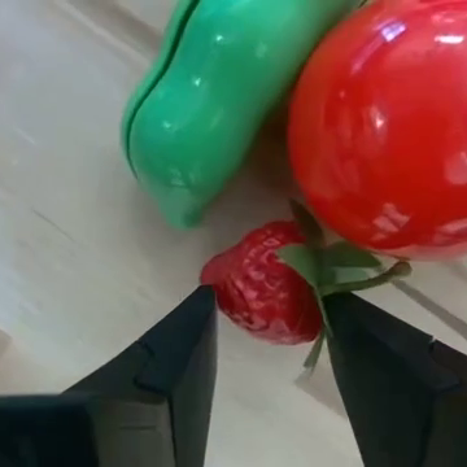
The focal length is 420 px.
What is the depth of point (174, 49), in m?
0.090
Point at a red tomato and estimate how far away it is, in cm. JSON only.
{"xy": [426, 123], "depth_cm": 7.5}
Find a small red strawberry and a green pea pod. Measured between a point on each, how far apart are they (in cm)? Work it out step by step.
Small red strawberry: pixel (263, 297), depth: about 10.6 cm
Green pea pod: pixel (217, 96), depth: about 8.8 cm
Gap in the image plane: about 4.6 cm
Depth gap = 10.6 - 8.8 = 1.8 cm
Distance = sqrt(gap in the image plane^2 + depth gap^2) = sqrt(4.6^2 + 1.8^2) = 4.9 cm
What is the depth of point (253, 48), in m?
0.083
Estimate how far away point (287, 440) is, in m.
0.138
